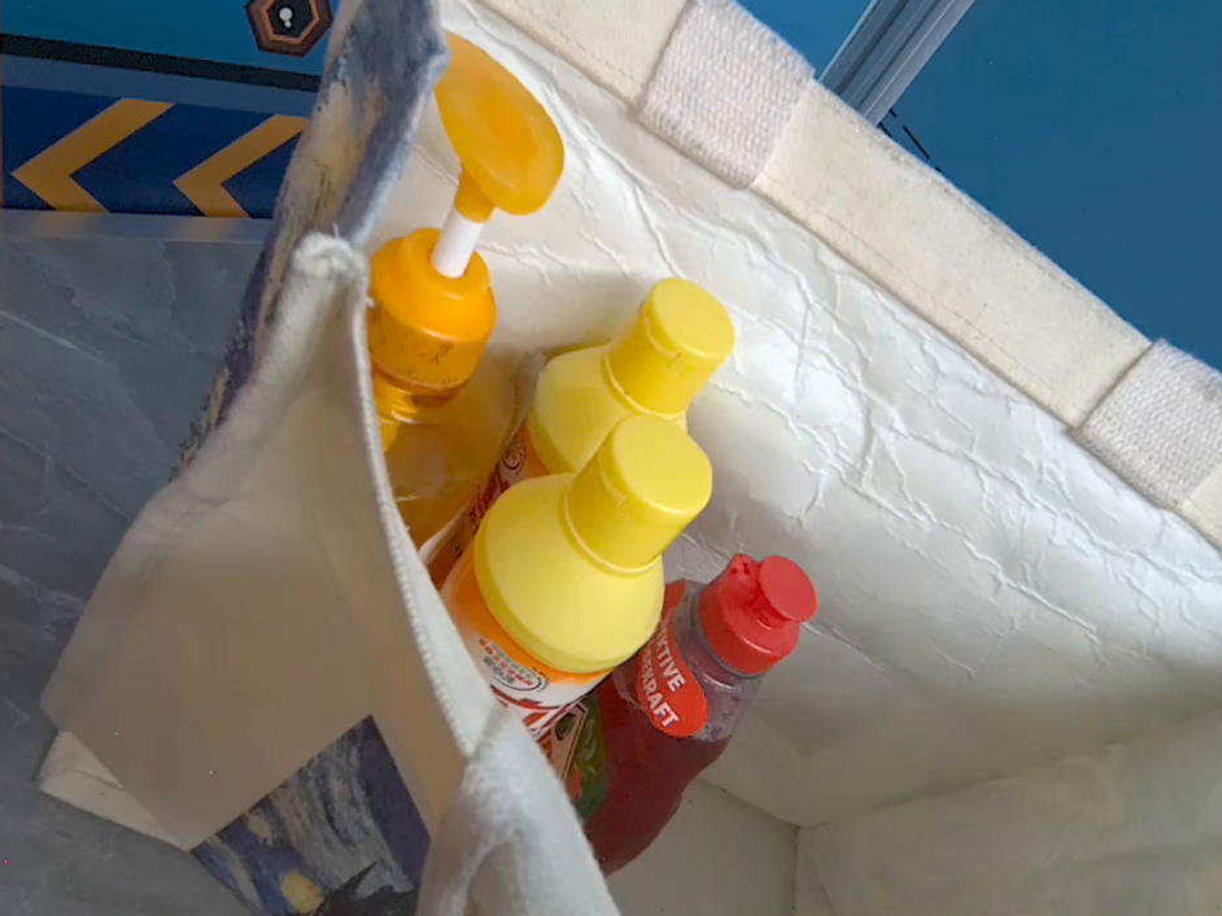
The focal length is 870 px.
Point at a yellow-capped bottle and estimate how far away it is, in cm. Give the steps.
Pixel: (559, 580)
Opposite edges: (517, 484), (652, 630)
Apparent span = √((652 - 517)² + (630 - 484)²) = 199 px
Actual span ≈ 5.1 cm
Distance from the camera = focal length × actual span / apparent span = 870 × 5.1 / 199 = 22.3 cm
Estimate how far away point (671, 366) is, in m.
0.235
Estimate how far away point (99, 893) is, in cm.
31.9
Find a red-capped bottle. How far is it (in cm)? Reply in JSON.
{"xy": [654, 725], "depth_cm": 28.6}
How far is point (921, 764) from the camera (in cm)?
38.2
